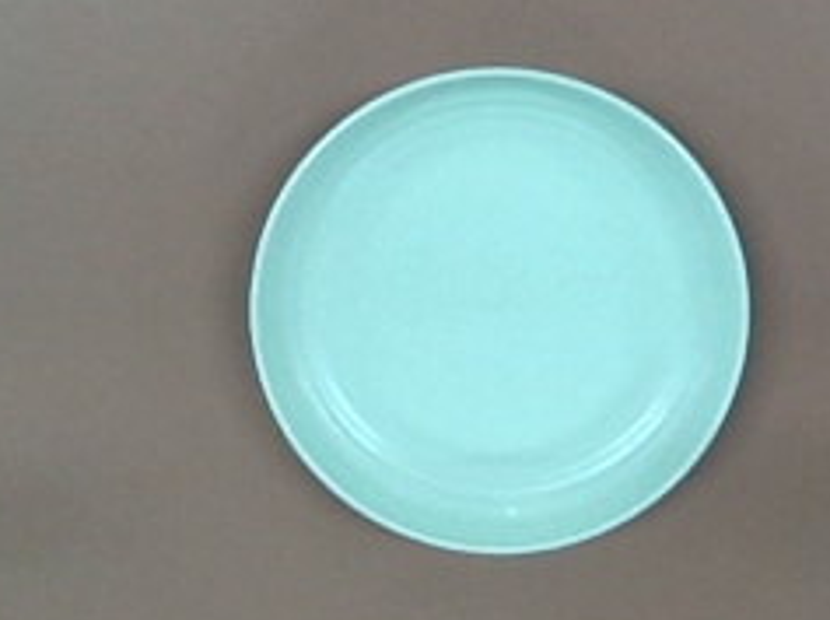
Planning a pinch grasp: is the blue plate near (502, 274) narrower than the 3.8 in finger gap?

no

